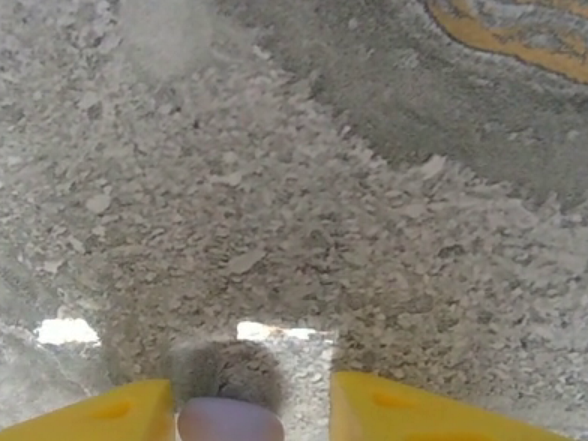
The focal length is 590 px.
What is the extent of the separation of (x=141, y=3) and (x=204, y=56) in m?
0.010

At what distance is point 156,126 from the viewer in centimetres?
7.8

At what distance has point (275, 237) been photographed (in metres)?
0.085

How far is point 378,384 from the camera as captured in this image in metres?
0.087

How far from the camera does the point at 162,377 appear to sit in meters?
0.096

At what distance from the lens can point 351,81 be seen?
7.5 cm

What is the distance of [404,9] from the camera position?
72 mm

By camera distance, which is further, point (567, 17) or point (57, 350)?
point (57, 350)

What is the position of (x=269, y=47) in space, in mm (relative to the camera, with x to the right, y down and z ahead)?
(-3, -22, 74)

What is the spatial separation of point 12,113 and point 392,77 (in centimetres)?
5.2

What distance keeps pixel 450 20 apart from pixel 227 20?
28 millimetres

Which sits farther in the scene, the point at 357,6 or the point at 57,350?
the point at 57,350

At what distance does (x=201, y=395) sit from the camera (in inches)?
3.82

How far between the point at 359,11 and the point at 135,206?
0.133ft

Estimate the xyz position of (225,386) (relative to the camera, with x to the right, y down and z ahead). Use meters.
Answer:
(-0.011, 0.027, 0.096)

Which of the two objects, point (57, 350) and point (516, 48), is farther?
point (57, 350)

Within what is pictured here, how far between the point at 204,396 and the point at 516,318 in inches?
1.97

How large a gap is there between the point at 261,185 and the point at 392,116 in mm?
20

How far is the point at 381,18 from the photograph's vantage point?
0.237ft

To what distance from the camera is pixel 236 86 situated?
0.249 ft

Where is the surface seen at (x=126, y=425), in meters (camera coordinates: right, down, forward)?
(-0.021, 0.026, 0.074)
